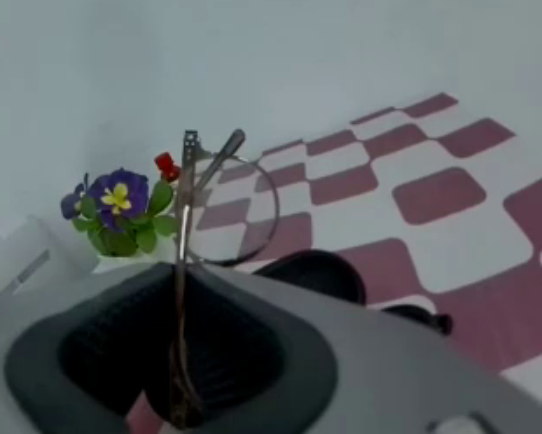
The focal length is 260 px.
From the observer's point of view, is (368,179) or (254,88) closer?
(368,179)

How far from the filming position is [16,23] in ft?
1.170

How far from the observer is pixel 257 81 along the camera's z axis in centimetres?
46.3

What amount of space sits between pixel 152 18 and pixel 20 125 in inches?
22.35

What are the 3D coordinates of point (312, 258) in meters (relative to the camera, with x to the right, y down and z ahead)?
(0.031, 0.031, 0.212)

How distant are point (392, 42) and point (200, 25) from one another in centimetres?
35.9

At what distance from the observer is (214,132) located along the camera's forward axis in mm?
531

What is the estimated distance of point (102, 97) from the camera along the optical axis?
1.627 ft

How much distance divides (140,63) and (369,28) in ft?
1.522

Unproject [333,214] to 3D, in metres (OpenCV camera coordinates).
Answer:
(0.069, -0.002, 0.311)

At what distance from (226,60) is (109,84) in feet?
0.975

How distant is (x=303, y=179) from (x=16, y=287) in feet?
2.439

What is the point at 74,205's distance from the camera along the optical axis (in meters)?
0.229

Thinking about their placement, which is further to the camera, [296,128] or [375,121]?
[296,128]

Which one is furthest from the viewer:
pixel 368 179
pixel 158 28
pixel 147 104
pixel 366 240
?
pixel 147 104

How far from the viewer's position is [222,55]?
434 millimetres

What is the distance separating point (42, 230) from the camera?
0.589 m

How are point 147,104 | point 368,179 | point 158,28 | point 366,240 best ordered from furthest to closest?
point 147,104 → point 158,28 → point 368,179 → point 366,240

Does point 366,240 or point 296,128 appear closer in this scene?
point 366,240

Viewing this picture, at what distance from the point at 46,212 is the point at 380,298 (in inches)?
33.21

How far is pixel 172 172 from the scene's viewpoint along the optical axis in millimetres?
435

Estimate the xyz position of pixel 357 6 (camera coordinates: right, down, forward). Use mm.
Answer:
(177, -340, 374)

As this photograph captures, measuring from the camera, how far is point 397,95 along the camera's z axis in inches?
18.14
